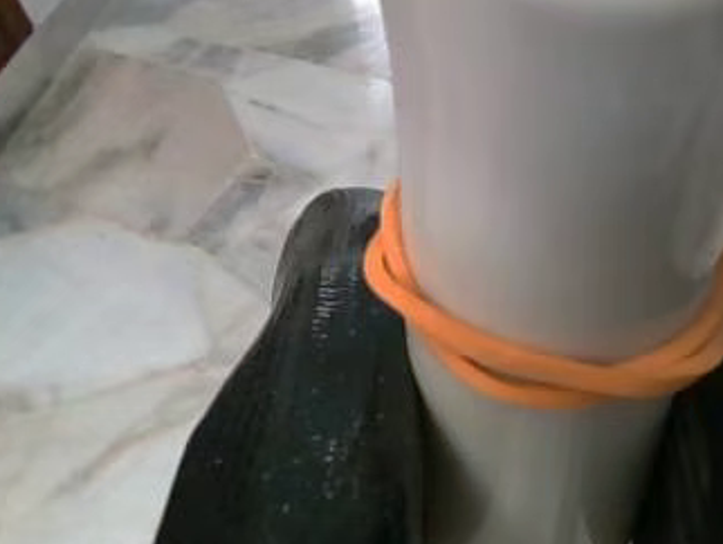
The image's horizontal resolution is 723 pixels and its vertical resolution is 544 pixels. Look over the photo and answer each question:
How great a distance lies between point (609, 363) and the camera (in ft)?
0.197

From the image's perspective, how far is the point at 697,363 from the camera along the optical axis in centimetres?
5.9

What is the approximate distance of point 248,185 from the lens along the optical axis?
47.25 inches

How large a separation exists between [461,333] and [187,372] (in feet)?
3.232

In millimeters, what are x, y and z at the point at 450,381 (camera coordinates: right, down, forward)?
(6, 7, 64)

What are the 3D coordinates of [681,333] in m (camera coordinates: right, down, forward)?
(0.021, 0.004, 0.060)

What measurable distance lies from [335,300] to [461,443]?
0.048ft

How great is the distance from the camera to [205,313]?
1.068 m

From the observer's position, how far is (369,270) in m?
0.065

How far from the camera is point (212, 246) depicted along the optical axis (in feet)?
3.730

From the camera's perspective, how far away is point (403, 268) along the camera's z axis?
0.062 m

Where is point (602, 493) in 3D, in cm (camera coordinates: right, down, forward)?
(1.8, 1.7, 7.0)

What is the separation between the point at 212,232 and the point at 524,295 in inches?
43.83

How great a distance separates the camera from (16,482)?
0.975m

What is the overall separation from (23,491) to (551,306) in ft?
3.269

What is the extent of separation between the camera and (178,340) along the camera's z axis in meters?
1.051
